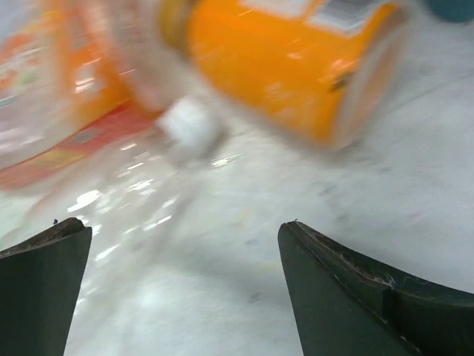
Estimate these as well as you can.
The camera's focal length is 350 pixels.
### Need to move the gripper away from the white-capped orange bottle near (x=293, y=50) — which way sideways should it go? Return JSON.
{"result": "left"}

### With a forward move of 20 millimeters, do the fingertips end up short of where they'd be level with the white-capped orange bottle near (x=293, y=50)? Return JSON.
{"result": true}

